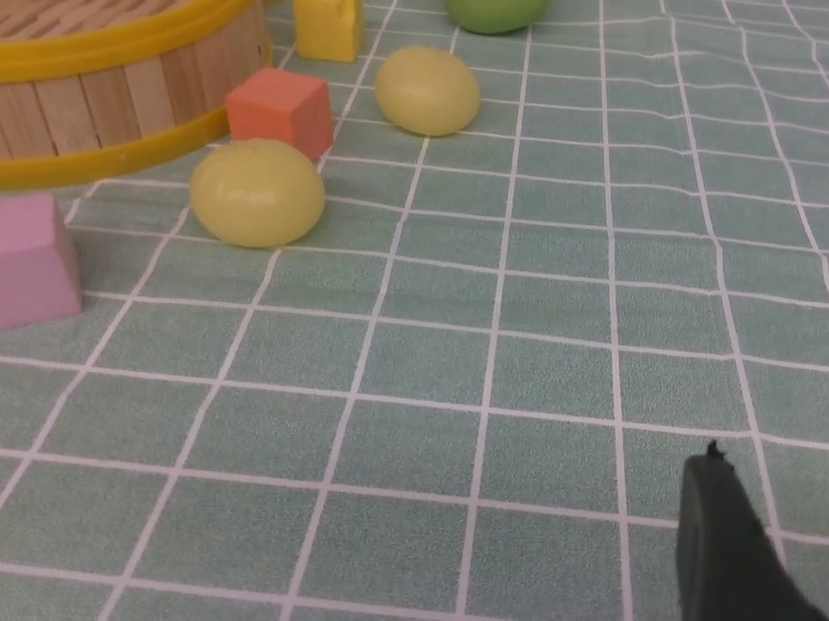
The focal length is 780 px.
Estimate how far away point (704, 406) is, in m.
0.277
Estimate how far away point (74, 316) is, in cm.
30.8
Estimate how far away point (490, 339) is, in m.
0.300
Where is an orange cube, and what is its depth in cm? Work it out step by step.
Location: (280, 109)
Edges: (228, 96), (334, 124)
Size in the image = √((334 − 228)² + (124 − 96)²) = 110 px
Actual size ≈ 5.3 cm
Distance from the camera = focal length × actual size / size in the image = 780 × 5.3 / 110 = 37.6 cm
